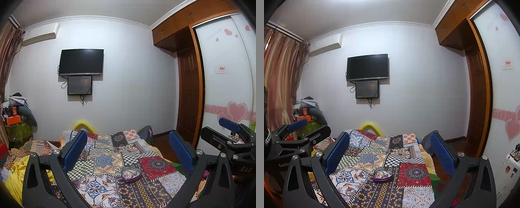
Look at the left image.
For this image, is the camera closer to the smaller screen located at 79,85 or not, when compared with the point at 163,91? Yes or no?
yes
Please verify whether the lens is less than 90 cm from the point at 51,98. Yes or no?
no
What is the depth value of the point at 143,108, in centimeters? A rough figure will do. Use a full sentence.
The distance between the lens and the point at 143,108 is 186 cm.
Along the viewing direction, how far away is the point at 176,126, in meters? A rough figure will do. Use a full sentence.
The camera sees the point at 176,126 at a depth of 2.21 m.
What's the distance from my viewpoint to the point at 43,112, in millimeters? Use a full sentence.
The camera sees the point at 43,112 at a depth of 1193 mm.
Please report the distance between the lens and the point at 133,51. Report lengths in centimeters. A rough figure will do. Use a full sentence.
Looking through the camera, the point at 133,51 is about 170 cm away.
